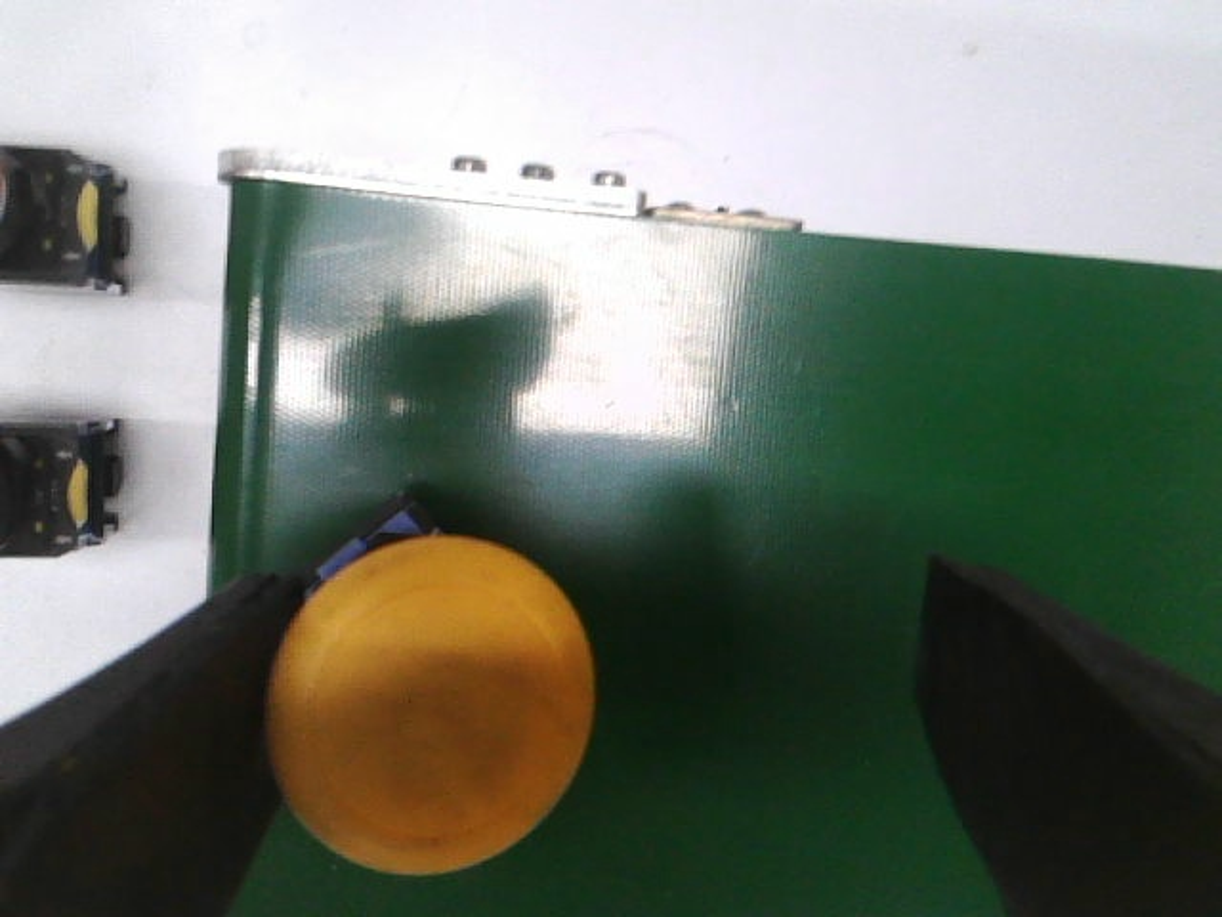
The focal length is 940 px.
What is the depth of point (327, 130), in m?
0.245
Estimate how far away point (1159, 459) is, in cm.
20.7
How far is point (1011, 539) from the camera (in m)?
0.203
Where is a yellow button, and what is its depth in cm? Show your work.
Location: (430, 698)
Opposite edges: (430, 537), (430, 872)
Apparent size = 872 − 537 = 335 px
Real size ≈ 3.5 cm
Depth = focal length × real size ÷ apparent size = 940 × 3.5 ÷ 335 = 9.8 cm
